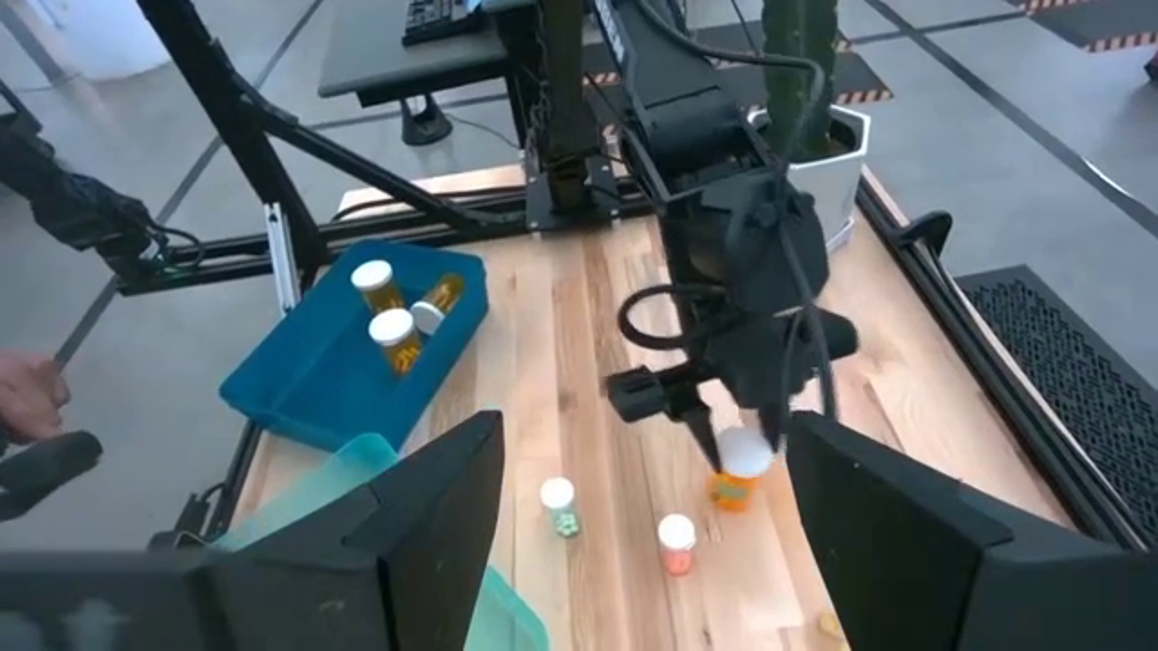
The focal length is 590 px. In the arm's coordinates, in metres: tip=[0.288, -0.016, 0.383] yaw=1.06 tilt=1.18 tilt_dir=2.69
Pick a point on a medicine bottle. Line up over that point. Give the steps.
Medicine bottle: at (735, 478)
Spot straight below the gripper: below the image
Gap right in the image ≈ 0.066 m
Gap up in the image ≈ 0.200 m
Image right, in the arm's axes = (cos(yaw), sin(yaw)) = (cos(1.06), sin(1.06)) = (0.489, 0.872)
Image up, in the arm's axes = (-sin(yaw), cos(yaw)) = (-0.872, 0.489)
Move = gap right × image right + gap up × image up = 0.066 × (0.489, 0.872) + 0.200 × (-0.872, 0.489) = (-0.142, 0.155) m
New position = tip + move = (0.288, -0.016) + (-0.142, 0.155) = (0.146, 0.139) m
Length of the move = √((-0.142)² + 0.155²) = 0.210 m
Lined up before the move (within 0.02 m)? 0.210 ≥ 0.02, so no
